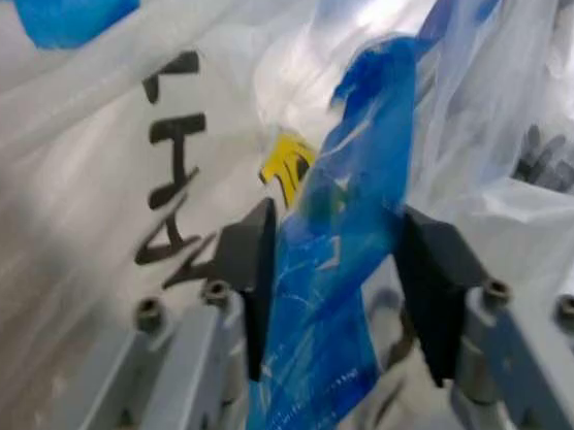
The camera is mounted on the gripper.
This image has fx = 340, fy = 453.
Prompt: How far does the camera sit from pixel (502, 127) in m?
Response: 0.235m

Prompt: Out of pixel (519, 274) and pixel (461, 172), which is closer in?
Response: pixel (519, 274)

Prompt: Does pixel (410, 10) lie beyond 0.1m of the camera?
Response: yes

